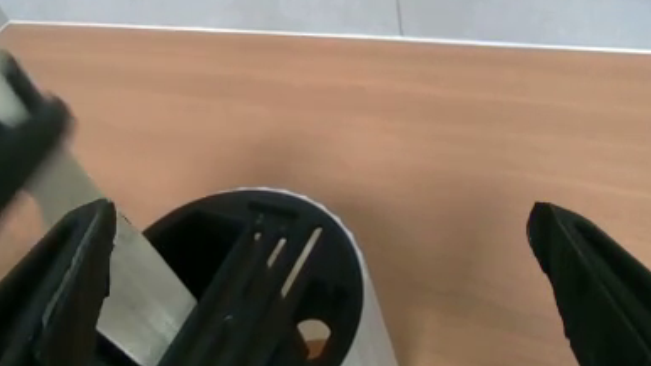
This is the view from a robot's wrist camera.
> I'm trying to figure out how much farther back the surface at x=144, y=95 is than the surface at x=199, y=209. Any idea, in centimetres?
That's about 47.0 cm.
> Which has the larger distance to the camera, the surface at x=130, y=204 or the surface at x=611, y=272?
The surface at x=130, y=204, by depth.
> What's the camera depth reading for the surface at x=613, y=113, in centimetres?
Roughly 56.6 cm from the viewpoint.
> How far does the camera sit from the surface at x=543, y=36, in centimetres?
64.6 cm from the camera.
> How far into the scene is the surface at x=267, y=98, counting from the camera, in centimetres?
70.3 cm from the camera.
